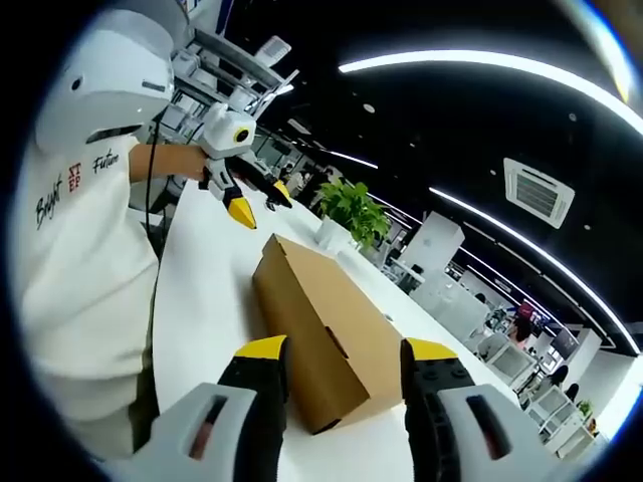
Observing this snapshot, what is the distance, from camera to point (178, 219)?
0.337 meters

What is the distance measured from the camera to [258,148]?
4.708 metres

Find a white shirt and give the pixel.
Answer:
[70,242]

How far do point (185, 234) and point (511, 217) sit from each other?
3.968m

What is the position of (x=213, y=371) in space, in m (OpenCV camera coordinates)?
(-0.122, 0.123, 0.152)

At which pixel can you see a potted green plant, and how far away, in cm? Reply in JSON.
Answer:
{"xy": [353, 211], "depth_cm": 88.3}

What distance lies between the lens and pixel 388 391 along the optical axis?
148 mm

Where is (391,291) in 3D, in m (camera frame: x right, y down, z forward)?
(0.255, 0.227, 0.988)

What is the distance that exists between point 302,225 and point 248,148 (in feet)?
2.628

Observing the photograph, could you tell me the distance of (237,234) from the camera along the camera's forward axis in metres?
0.481

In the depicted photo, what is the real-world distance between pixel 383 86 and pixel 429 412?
320.4cm

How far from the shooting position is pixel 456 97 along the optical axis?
64.88 inches

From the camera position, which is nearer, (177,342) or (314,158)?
(177,342)

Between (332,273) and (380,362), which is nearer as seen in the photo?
(380,362)

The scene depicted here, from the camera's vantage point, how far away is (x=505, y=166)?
5.770 feet

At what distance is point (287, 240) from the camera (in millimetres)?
363

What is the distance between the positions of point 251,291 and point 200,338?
5.87 inches

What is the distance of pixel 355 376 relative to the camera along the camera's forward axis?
0.480 ft

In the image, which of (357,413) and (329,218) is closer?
(357,413)
